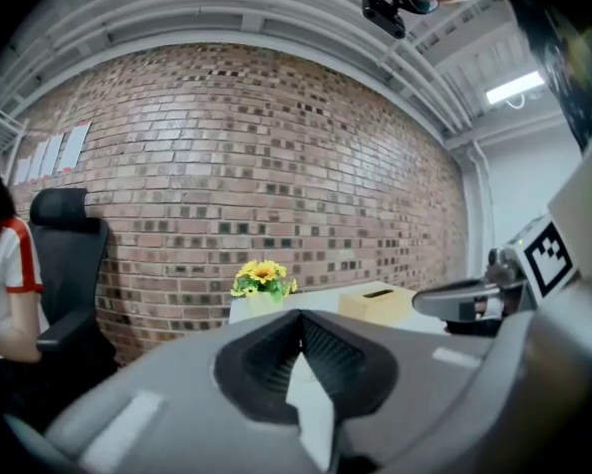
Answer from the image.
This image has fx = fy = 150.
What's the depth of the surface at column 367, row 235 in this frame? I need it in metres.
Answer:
0.801 metres
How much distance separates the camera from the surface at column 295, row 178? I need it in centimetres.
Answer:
66.0 centimetres
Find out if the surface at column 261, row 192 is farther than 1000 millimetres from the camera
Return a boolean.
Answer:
false
